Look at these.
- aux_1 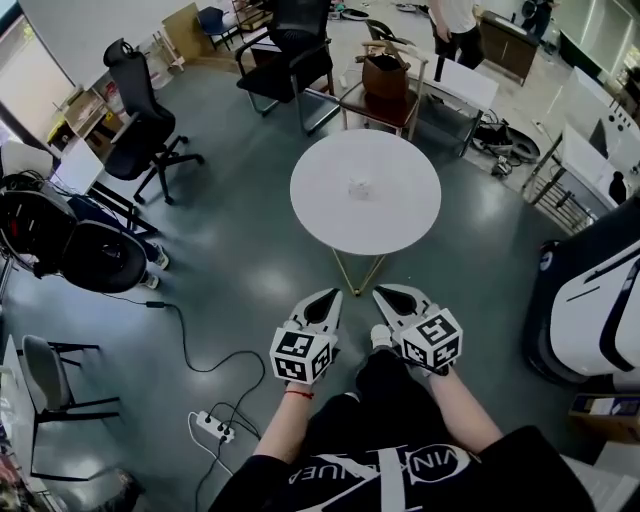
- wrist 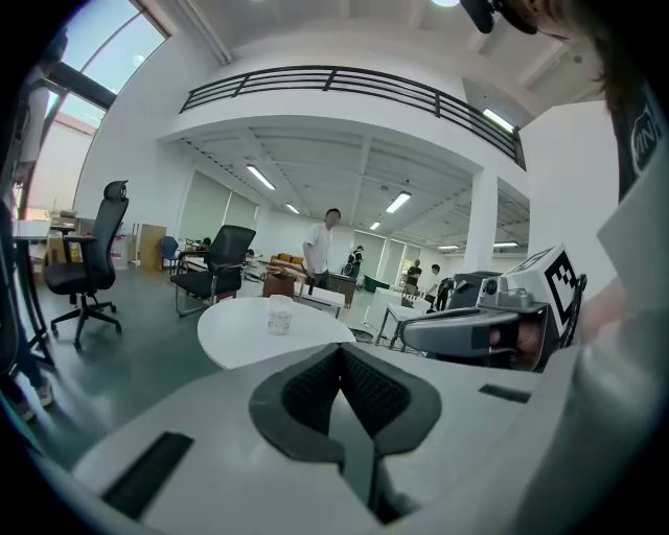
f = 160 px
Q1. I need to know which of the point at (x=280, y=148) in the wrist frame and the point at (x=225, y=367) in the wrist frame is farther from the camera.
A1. the point at (x=280, y=148) in the wrist frame

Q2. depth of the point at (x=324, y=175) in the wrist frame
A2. around 3.27 m

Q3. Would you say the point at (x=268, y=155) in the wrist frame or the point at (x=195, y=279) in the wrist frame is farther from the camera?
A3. the point at (x=268, y=155) in the wrist frame

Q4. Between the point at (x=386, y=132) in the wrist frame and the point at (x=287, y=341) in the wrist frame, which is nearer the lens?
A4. the point at (x=287, y=341) in the wrist frame

